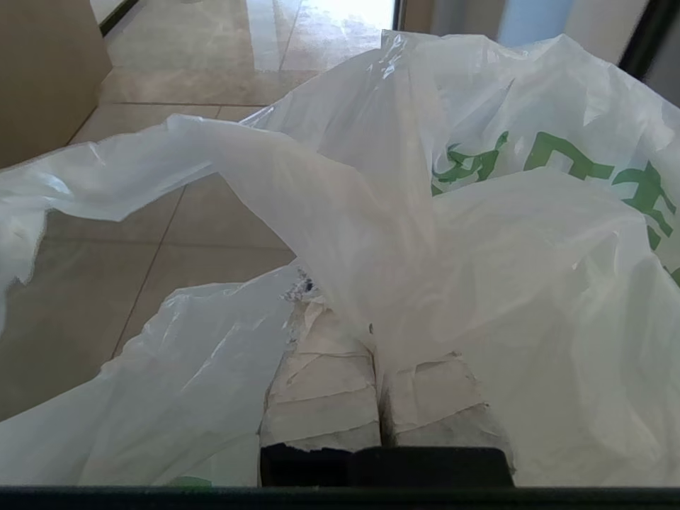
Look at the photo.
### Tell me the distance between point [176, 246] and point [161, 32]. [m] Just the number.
1.27

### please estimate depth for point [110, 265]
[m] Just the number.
0.99

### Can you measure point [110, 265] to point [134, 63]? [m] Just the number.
1.03

